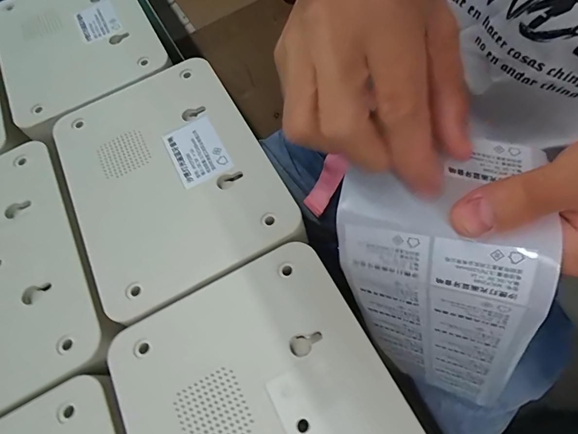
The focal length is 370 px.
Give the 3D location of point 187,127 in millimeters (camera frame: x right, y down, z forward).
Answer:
(-58, -51, 213)

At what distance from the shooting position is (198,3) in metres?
0.999

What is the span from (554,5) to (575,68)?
4.4cm

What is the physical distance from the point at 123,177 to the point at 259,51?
2.205ft

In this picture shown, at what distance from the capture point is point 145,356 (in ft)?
0.532

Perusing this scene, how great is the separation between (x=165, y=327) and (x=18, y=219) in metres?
0.107

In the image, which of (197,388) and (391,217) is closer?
(197,388)

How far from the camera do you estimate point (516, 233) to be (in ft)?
0.522

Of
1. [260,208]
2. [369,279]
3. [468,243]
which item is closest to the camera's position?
[468,243]

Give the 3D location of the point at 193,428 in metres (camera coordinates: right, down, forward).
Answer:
(-0.038, 0.084, 0.147)

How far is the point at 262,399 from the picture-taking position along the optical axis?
149 mm

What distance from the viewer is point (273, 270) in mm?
172

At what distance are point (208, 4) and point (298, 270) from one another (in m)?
1.050

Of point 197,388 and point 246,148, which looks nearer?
point 197,388

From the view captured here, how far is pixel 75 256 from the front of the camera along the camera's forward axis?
182 mm

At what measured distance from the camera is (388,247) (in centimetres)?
18.4

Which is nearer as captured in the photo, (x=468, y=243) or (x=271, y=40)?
(x=468, y=243)

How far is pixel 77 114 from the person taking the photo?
0.736 ft

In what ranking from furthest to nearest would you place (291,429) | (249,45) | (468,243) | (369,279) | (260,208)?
(249,45) → (369,279) → (260,208) → (468,243) → (291,429)

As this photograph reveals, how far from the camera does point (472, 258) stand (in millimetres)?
167

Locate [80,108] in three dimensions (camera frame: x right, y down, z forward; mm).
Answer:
(-127, -66, 226)

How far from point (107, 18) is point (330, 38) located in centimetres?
19.3

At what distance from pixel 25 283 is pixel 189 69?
0.151 meters
